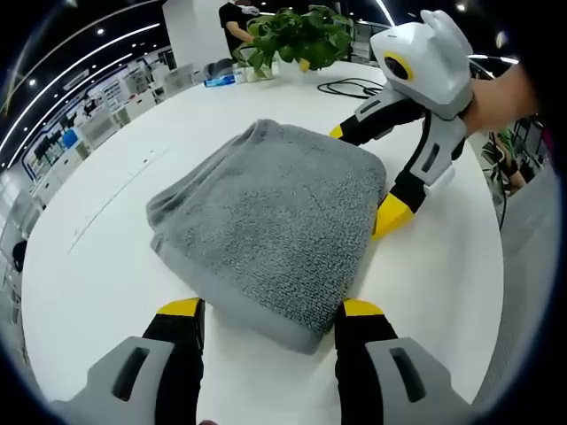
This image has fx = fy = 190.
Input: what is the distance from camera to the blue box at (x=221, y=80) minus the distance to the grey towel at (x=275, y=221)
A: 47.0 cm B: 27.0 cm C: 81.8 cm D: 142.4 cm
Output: A
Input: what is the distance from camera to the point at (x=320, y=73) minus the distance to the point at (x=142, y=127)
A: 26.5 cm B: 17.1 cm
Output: B
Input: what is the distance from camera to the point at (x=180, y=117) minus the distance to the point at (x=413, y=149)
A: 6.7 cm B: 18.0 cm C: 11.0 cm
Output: B
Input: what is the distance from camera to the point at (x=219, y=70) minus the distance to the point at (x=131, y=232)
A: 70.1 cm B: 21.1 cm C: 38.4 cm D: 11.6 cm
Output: C
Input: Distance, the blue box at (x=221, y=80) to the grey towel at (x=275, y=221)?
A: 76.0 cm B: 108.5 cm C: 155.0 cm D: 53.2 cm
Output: A
